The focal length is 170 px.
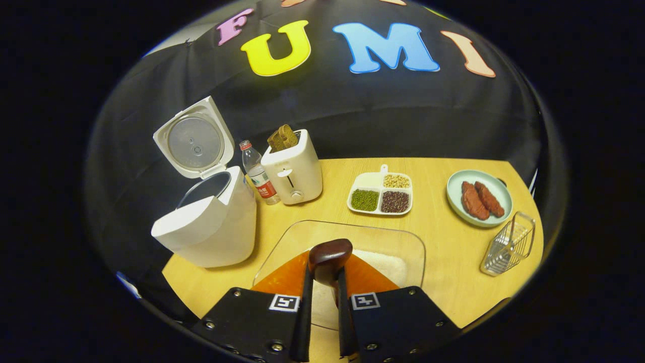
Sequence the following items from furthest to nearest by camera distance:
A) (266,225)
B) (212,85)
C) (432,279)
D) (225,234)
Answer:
(212,85)
(266,225)
(225,234)
(432,279)

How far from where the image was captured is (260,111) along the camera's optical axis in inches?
25.17

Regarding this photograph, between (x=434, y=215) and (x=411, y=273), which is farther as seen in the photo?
(x=434, y=215)

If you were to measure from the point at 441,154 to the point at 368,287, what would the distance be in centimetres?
66.8

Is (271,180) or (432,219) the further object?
(271,180)

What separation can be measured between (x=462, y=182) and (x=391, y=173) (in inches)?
8.74

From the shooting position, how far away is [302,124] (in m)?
0.643

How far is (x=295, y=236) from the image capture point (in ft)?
1.235

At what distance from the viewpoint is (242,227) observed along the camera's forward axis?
1.092 feet

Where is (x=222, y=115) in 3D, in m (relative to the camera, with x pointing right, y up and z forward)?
(-0.536, 0.417, 0.675)

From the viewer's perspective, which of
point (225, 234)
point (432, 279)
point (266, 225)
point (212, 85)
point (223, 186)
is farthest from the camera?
point (212, 85)

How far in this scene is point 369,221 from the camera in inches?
14.08

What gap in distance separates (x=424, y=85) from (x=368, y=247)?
1.997ft

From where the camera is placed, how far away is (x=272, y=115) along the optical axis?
0.642m

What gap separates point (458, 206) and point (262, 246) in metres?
0.497

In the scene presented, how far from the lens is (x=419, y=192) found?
378 mm

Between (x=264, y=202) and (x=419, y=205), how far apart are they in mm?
476

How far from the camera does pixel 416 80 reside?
1.279 ft

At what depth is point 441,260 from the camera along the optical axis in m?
0.213

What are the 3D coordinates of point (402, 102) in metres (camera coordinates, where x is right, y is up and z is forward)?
(0.285, 0.334, 0.467)

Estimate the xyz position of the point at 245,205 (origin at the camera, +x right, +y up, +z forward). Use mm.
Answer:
(-204, -61, 393)

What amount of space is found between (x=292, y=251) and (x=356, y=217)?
175 mm

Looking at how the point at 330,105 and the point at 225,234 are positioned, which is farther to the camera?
the point at 330,105
